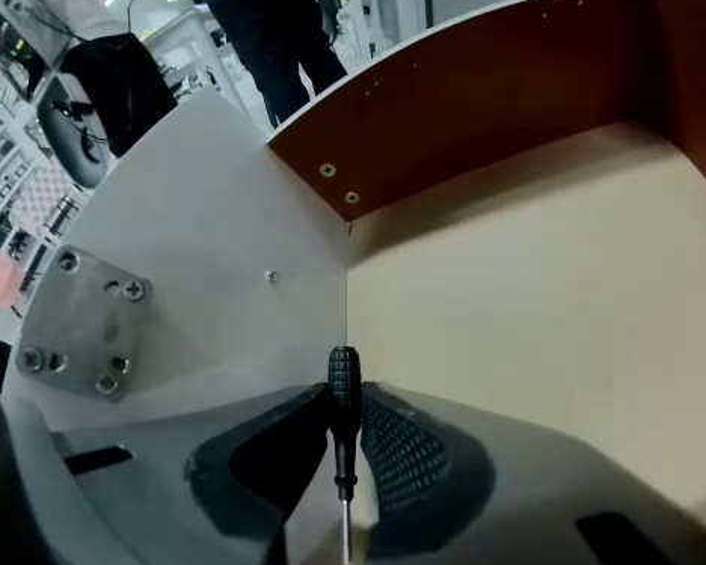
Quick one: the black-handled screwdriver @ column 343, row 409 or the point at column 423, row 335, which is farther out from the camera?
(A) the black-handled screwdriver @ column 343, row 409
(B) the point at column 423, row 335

B

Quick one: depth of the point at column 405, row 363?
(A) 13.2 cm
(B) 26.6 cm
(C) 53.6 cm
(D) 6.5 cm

A

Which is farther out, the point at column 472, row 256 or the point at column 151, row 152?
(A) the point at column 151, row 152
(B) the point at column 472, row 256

B

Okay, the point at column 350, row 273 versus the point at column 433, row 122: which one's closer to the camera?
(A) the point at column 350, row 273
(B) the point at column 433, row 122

B

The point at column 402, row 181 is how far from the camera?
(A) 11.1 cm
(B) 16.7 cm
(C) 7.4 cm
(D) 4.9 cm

B

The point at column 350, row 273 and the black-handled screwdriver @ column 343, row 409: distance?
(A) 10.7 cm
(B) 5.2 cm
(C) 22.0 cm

A

